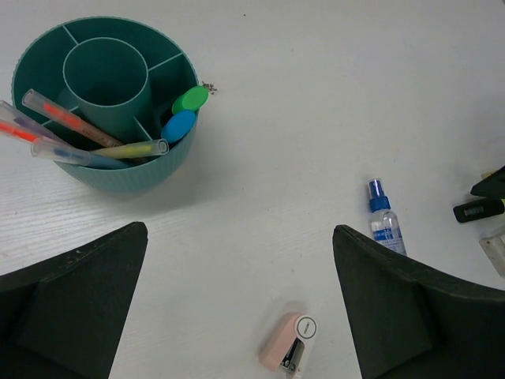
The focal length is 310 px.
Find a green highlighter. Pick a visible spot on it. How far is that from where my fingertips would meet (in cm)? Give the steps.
Where the fingertips would meet: at (238, 229), depth ≈ 14.9 cm
Green highlighter: at (190, 99), depth ≈ 25.5 cm
Forward = object depth − fingertip depth = 25.5 − 14.9 = 10.6 cm
Right of the fingertips ≈ -4.3 cm
Down from the fingertips ≈ -9.5 cm
Straight-line distance = √(forward² + right² + down²) = √(10.6² + (-4.3)² + (-9.5)²) = 14.9 cm
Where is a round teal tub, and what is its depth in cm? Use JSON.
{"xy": [47, 55], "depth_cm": 26.9}
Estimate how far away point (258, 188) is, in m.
0.368
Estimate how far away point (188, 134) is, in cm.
26.4
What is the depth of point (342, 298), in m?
0.356
